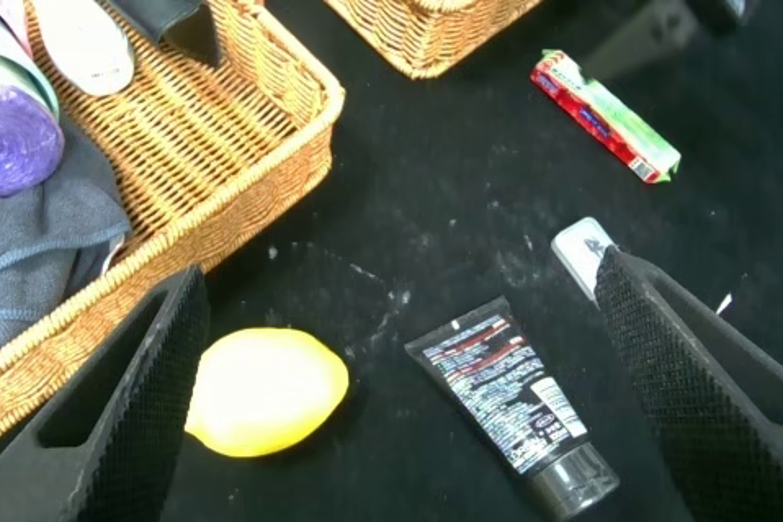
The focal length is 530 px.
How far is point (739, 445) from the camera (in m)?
0.078
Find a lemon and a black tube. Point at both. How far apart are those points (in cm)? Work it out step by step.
Lemon: at (273, 375), depth ≈ 26.3 cm
Black tube: at (476, 354), depth ≈ 32.2 cm
Gap across the image ≈ 11.4 cm
Depth gap = 32.2 - 26.3 = 5.9 cm
Total distance = sqrt(gap across the image^2 + depth gap^2) = sqrt(11.4^2 + 5.9^2) = 12.8 cm
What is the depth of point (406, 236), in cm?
36.1
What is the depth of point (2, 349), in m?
0.235
